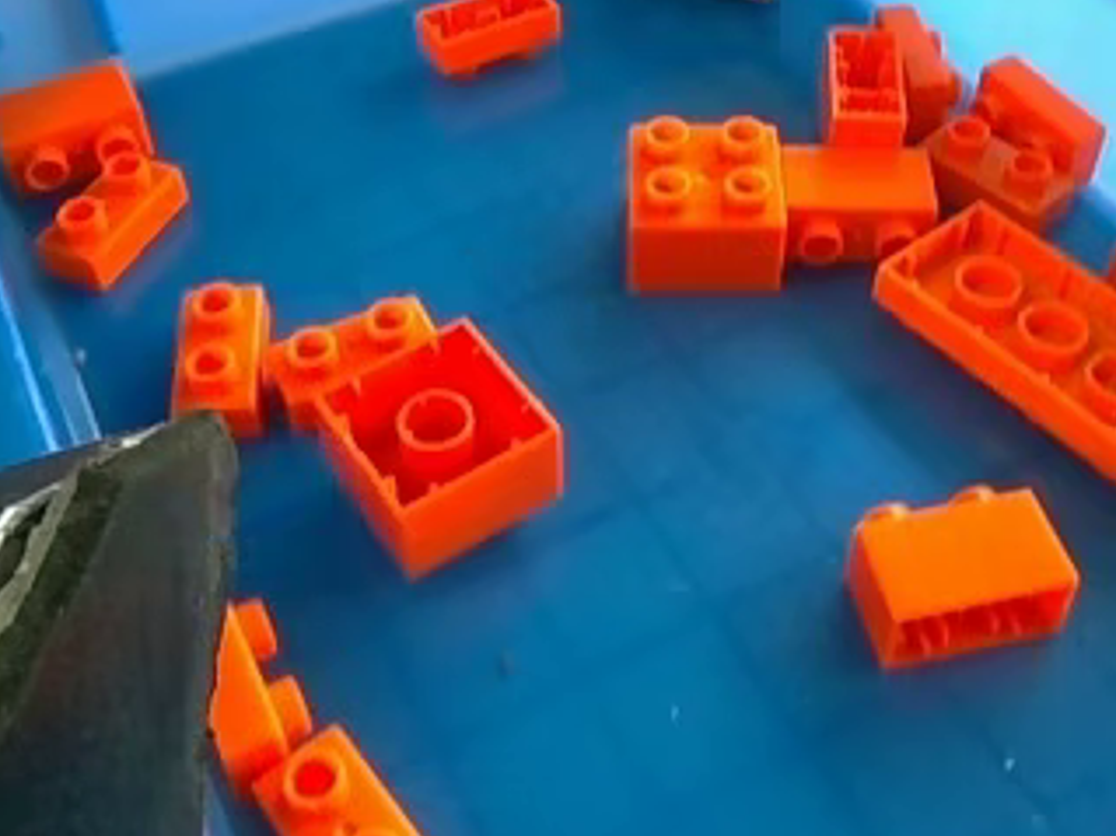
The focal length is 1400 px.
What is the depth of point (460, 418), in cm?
23.0
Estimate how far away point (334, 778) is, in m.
0.20
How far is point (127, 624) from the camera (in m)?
0.08
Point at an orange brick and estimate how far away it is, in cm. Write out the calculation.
Location: (704, 232)
Edges: (706, 127), (706, 288)
Apparent size = 288 - 127 = 161 px
True size ~ 3.3 cm
Depth = focal length * true size / apparent size = 1400 * 3.3 / 161 = 28.7 cm
